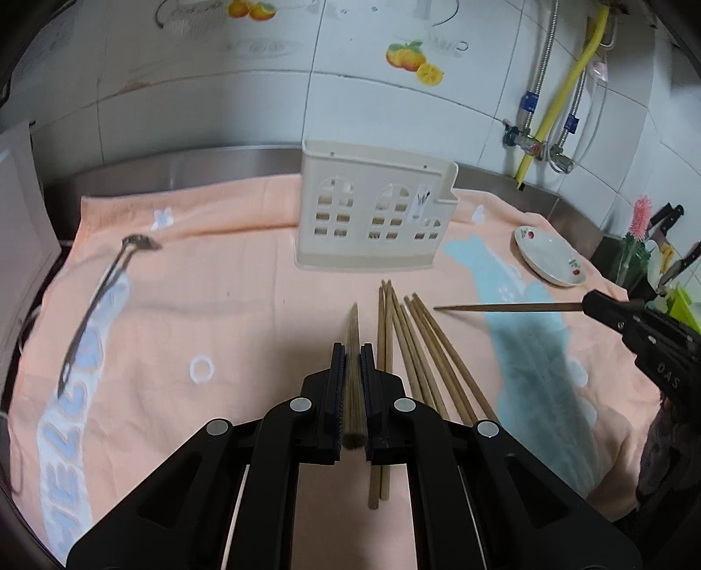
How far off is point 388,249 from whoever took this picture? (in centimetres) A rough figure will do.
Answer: 33 cm.
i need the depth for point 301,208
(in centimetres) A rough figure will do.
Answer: 28 cm.
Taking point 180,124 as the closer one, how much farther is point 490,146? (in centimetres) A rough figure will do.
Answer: 15 cm.
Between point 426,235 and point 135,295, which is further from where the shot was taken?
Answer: Point 426,235.
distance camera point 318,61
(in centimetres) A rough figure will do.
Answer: 27 cm.
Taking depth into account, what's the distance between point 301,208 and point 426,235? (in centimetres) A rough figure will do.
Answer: 16 cm.
